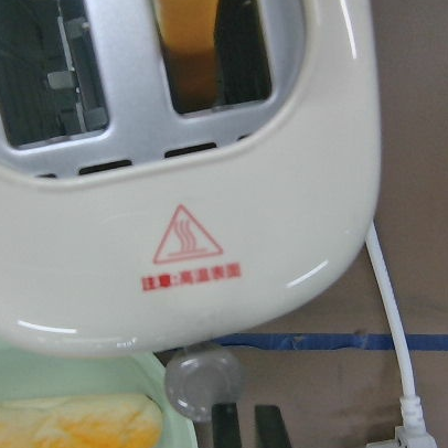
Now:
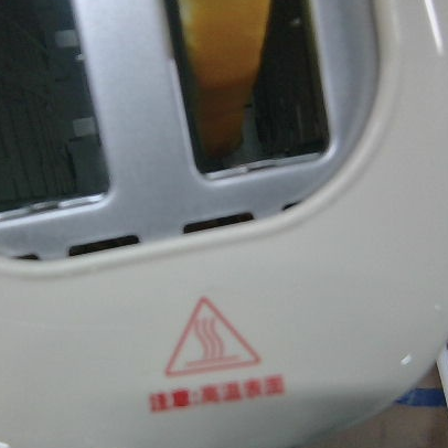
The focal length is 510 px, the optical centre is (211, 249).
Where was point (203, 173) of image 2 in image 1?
[179, 113]
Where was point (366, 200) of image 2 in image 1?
[299, 131]
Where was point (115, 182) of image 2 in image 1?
[113, 119]
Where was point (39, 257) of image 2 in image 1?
[57, 176]
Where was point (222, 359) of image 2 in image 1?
[195, 250]
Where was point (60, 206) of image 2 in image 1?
[71, 139]
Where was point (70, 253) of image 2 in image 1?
[80, 173]
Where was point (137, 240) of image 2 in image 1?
[130, 162]
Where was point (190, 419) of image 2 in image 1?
[171, 297]
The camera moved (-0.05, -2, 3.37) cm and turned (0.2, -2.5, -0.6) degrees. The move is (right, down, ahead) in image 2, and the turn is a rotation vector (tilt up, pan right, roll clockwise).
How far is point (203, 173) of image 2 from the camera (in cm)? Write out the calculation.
In image 1: (179, 113)
Lens distortion: small
Without the rotation = (179, 113) rotated by (-0.2, 2.5, 0.6) degrees = (203, 115)
Shift in y = 115 − 173 = -58 px
Pixels from centre = 115 − 249 = -134 px
Depth = (focal length × move down − pixels from centre × move ahead) / shift = (510 × (-2) − (-134) × 3.37) / (-58) = (-1020 − (-451.58)) / (-58) = -568.42 / (-58) = 9.8 cm
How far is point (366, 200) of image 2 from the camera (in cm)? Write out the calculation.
In image 1: (299, 131)
Lens distortion: small
Without the rotation = (299, 131) rotated by (-0.2, 2.5, 0.6) degrees = (323, 133)
Shift in y = 133 − 200 = -67 px
Pixels from centre = 133 − 249 = -116 px
Depth = (focal length × move down − pixels from centre × move ahead) / shift = (510 × (-2) − (-116) × 3.37) / (-67) = (-1020 − (-390.92)) / (-67) = -629.08 / (-67) = 9.4 cm
